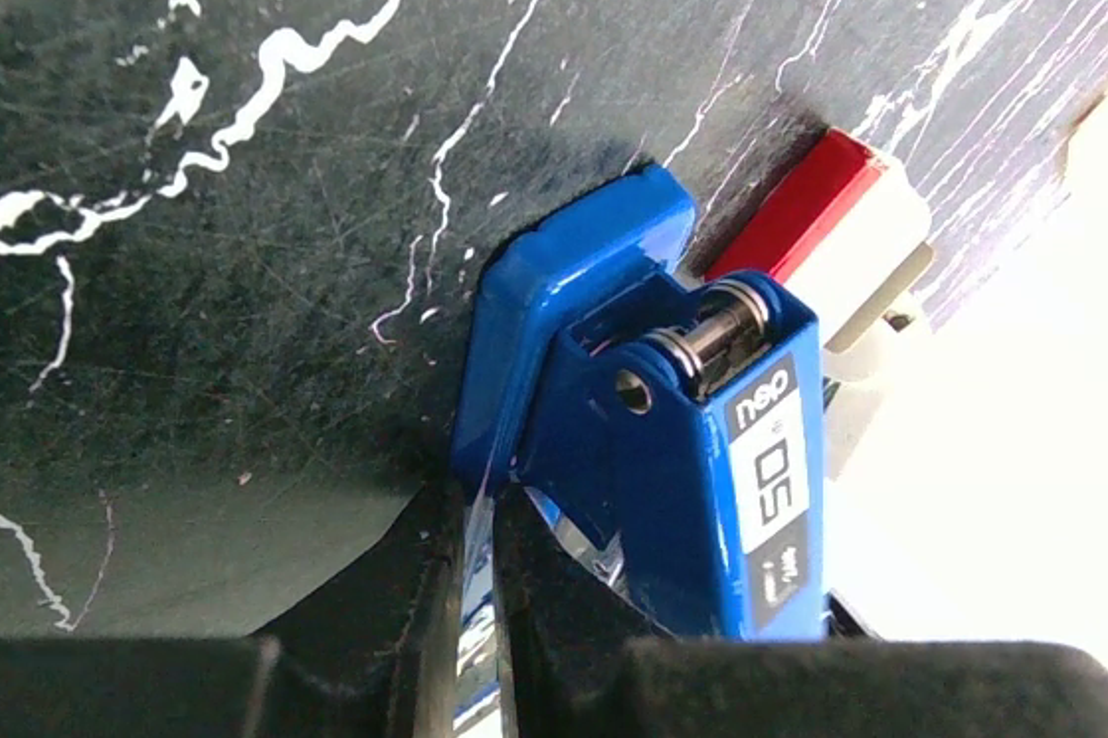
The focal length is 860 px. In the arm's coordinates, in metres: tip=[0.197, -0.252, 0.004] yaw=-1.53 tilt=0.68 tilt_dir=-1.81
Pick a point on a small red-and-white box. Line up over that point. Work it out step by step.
Small red-and-white box: pixel (830, 234)
Spot straight below the gripper: (456, 475)
Offset right in the image ≈ 0.072 m
Offset up in the image ≈ 0.024 m
Image right, in the arm's axes = (cos(yaw), sin(yaw)) = (cos(-1.53), sin(-1.53)) = (0.041, -0.999)
Image up, in the arm's axes = (-sin(yaw), cos(yaw)) = (0.999, 0.041)
Move = offset right * image right + offset up * image up = 0.072 * (0.041, -0.999) + 0.024 * (0.999, 0.041) = (0.027, -0.071) m
New position = tip + move = (0.197, -0.252) + (0.027, -0.071) = (0.224, -0.323) m
Distance to move = sqrt(0.027^2 + (-0.071)^2) = 0.076 m
Lined up already (within 0.02 m)? 0.076 >= 0.02, so no
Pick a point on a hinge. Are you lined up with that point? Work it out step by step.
Hinge: pixel (651, 422)
Spot straight below the gripper: (456, 475)
Offset right in the image ≈ 0.011 m
Offset up in the image ≈ 0.048 m
Image right, in the arm's axes = (cos(yaw), sin(yaw)) = (cos(-1.53), sin(-1.53)) = (0.041, -0.999)
Image up, in the arm's axes = (-sin(yaw), cos(yaw)) = (0.999, 0.041)
Move = offset right * image right + offset up * image up = 0.011 * (0.041, -0.999) + 0.048 * (0.999, 0.041) = (0.048, -0.009) m
New position = tip + move = (0.197, -0.252) + (0.048, -0.009) = (0.245, -0.261) m
Distance to move = sqrt(0.048^2 + (-0.009)^2) = 0.049 m
Lined up (within 0.02 m)? 0.049 >= 0.02, so no
